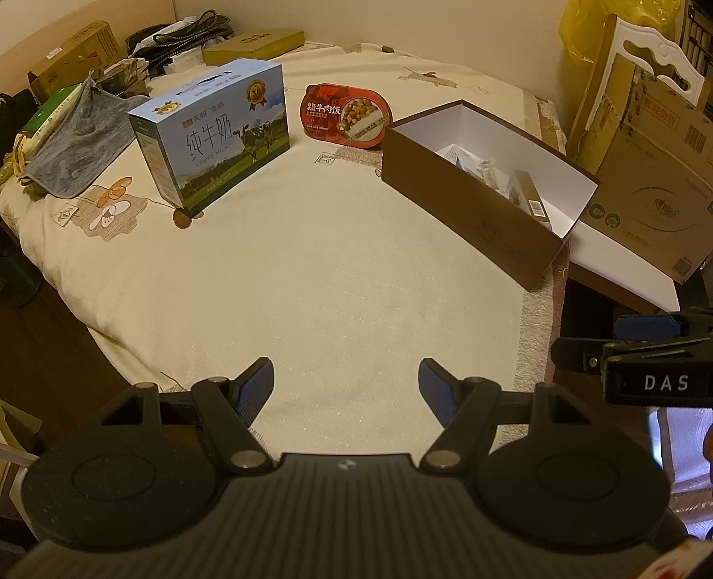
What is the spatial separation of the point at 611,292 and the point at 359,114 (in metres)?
0.687

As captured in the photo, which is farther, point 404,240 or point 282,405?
point 404,240

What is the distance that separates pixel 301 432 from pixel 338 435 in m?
0.043

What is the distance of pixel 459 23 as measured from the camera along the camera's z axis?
89.3 cm

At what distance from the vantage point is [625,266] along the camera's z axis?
1.855ft

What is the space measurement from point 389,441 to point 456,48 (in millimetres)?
1301

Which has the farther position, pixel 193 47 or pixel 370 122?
pixel 193 47

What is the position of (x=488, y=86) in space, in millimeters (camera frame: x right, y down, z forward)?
(498, -689, 936)

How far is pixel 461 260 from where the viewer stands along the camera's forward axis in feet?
1.625

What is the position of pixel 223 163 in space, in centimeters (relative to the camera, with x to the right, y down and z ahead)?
(-22.0, -21.7, 54.5)

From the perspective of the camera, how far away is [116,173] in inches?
25.97

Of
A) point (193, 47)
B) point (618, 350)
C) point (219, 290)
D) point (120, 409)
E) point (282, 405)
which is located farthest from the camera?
point (193, 47)

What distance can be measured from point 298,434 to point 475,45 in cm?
132.2

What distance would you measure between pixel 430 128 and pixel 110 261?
26.11 inches

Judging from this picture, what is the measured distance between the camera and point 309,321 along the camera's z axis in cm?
43.4

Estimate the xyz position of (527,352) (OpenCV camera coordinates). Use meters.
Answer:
(0.248, 0.095, 0.399)

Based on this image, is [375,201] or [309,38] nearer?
[375,201]

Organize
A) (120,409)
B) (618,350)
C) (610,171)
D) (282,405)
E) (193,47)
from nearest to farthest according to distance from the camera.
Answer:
1. (120,409)
2. (618,350)
3. (282,405)
4. (610,171)
5. (193,47)

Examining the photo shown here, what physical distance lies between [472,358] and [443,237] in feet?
0.692

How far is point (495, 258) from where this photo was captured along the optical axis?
48.5cm

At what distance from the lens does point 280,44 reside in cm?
108.4

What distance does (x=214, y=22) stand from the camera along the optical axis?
114.4 centimetres

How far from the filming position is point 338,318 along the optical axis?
1.438 feet
